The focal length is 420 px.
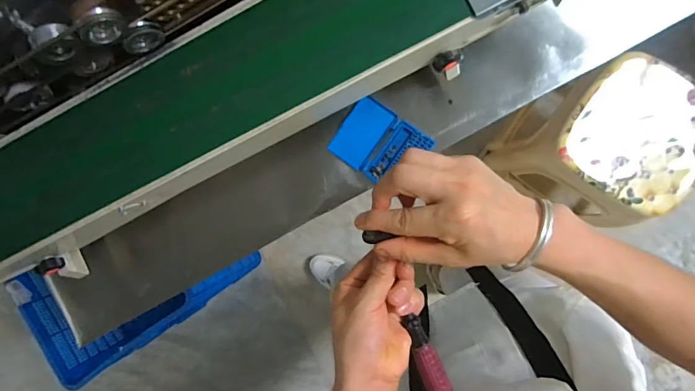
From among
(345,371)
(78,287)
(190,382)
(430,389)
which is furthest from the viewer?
(190,382)

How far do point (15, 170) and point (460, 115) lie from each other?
598 mm

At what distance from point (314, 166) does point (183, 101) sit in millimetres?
204

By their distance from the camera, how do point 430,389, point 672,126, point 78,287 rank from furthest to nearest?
point 672,126
point 78,287
point 430,389

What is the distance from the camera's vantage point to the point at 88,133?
0.530m

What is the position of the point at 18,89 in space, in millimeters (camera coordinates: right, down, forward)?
(-388, -125, 496)

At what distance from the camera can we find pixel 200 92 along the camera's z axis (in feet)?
1.681

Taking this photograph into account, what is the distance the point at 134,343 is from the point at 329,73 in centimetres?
86.3

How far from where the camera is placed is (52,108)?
54.3 cm

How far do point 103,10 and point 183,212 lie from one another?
29.7cm

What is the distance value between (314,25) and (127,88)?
0.248 m

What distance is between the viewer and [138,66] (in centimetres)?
52.5

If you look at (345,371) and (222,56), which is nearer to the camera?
(345,371)

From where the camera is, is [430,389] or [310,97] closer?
[430,389]

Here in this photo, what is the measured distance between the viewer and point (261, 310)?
1.404 meters

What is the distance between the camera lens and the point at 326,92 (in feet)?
1.641

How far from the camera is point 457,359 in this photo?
0.466 metres

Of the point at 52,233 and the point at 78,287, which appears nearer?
the point at 52,233

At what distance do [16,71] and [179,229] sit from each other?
0.935ft

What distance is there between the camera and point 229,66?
1.649ft

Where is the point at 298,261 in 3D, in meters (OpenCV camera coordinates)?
(-0.165, 0.221, 1.402)

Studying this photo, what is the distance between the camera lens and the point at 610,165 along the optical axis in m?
0.875

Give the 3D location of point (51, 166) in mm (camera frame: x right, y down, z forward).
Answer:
(-375, -37, 532)
